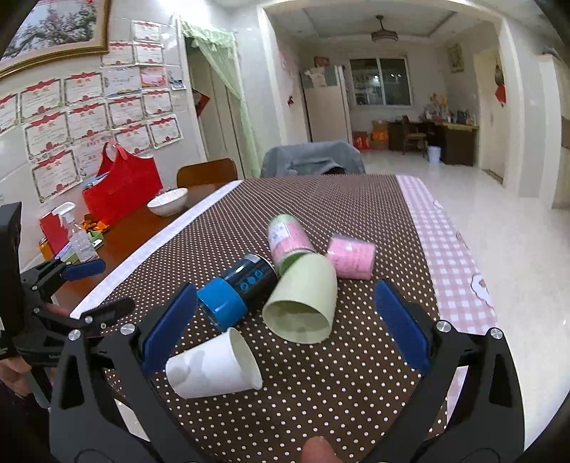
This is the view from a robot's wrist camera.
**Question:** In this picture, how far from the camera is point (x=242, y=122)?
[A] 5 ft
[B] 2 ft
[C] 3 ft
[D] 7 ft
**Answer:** [D] 7 ft

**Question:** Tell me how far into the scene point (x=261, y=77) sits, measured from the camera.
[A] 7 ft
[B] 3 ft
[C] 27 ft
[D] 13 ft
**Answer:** [A] 7 ft

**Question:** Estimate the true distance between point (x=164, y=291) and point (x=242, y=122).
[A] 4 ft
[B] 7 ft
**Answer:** [B] 7 ft

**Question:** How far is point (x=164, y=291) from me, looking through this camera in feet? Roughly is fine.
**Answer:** 1 ft

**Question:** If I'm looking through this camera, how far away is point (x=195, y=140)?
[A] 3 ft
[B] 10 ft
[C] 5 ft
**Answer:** [C] 5 ft

